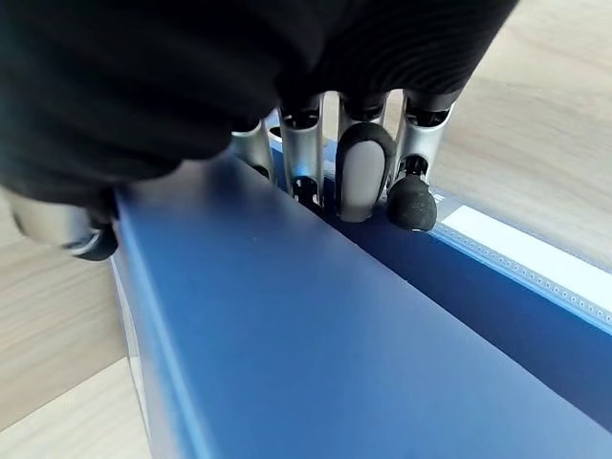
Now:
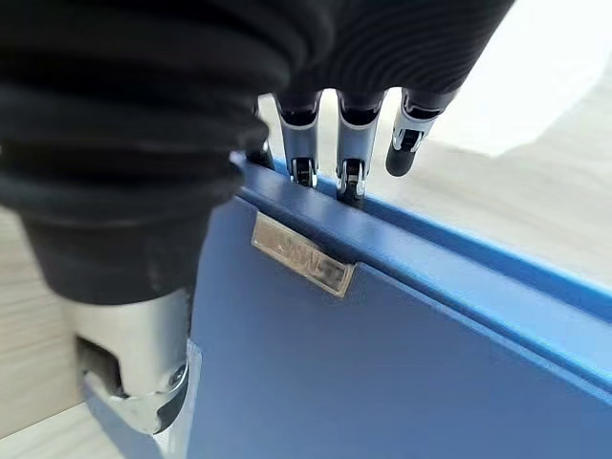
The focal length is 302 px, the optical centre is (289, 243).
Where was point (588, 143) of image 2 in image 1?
out of view
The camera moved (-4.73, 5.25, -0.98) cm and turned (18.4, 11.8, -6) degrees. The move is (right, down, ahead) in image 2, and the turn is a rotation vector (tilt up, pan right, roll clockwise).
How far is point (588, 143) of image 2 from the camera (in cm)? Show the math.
Same point in image 1: out of view, so can't triangulate
Depth ≈ 17.0 cm
